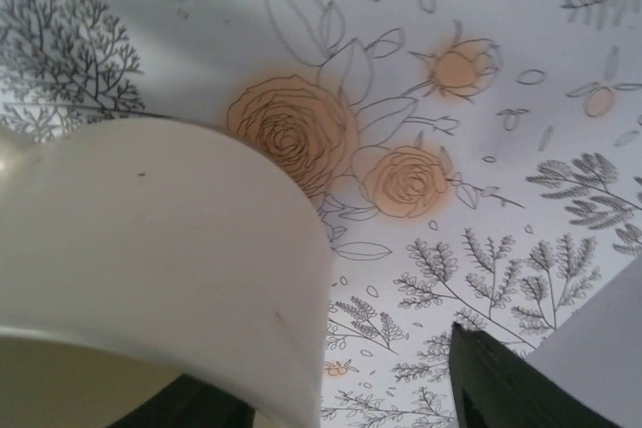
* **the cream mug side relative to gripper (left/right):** Left.
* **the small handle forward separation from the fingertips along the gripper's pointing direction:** 3.0 centimeters.
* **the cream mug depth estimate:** 6.2 centimeters.
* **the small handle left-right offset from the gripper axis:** 10.1 centimeters left.
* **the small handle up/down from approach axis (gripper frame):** 4.4 centimeters up.
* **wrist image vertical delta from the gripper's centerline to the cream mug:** 3.9 centimeters up.
